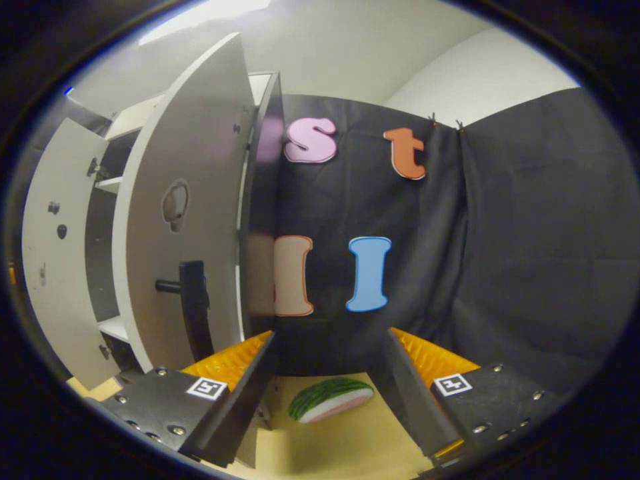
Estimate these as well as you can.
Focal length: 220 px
The distance from the watermelon-slice toy seen at [331, 398] to the point at [277, 106] is 0.969 m.
The z-distance from the camera to the watermelon-slice toy seen at [331, 398] is 0.489 m.
Of the two, the point at [277, 106] and the point at [421, 232], the one nearest the camera is the point at [277, 106].
The depth at the point at [471, 125] is 0.714 m.
Measured from the camera, the point at [438, 183] is 0.799 m away.
The 3D distance between the point at [421, 232] and the point at [330, 229] comes to 0.382 m.
The segment joining the point at [463, 295] and the point at [438, 183] has a length of 0.587 m.
The distance of the point at [281, 165] from the point at [471, 125] is about 0.952 m.
